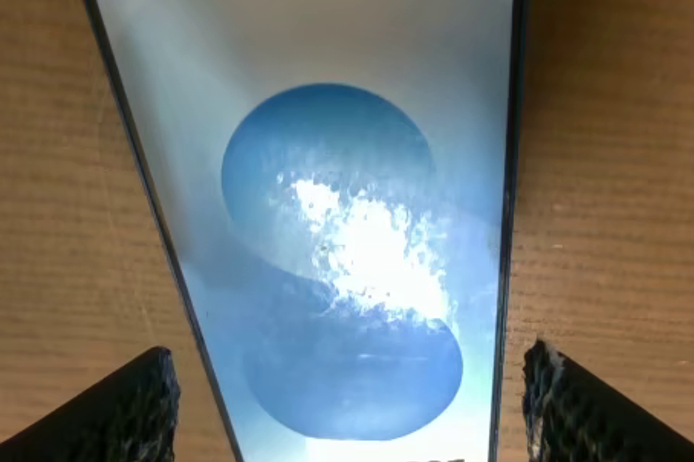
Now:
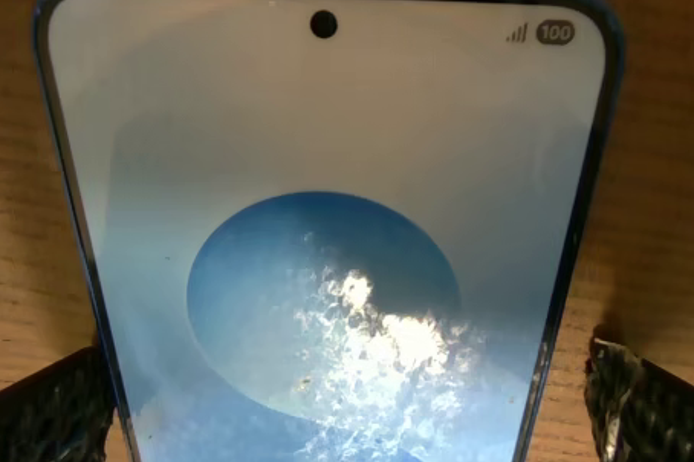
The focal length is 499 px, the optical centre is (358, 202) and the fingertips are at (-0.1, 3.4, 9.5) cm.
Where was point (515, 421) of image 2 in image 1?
[495, 264]
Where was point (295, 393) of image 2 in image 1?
[316, 260]
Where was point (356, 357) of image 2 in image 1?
[360, 221]
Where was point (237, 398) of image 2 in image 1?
[272, 271]
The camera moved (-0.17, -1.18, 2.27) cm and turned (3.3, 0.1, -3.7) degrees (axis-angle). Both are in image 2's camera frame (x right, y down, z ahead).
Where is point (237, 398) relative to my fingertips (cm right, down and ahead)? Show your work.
Match in image 1: (272, 271)
Lens distortion: small
Without the rotation = (272, 271) rotated by (-3.3, -0.1, 3.7) degrees = (265, 295)
Parallax in y = 295 - 398 = -103 px
Pixels from centre = 295 - 202 = 93 px
Depth = (focal length * move down - pixels from centre * move ahead) / parallax = (499 * (-1.18) - 93 * 2.27) / (-103) = (-588.82 - 211.11) / (-103) = -799.93 / (-103) = 7.8 cm
Right of the camera = (x - centre x) * depth / focal length = (237 - 358) * 7.8 / 499 = -1.9 cm
Down from the camera = (y - centre y) * depth / focal length = (398 - 202) * 7.8 / 499 = 3.1 cm
From the fingertips = (right, down, depth) - fingertips = (-1.9, 3.1, 7.8) - (-0.1, 3.4, 9.5) = (-1.8, -0.3, -1.7) cm
Would the fingertips close on that exact spot? maybe
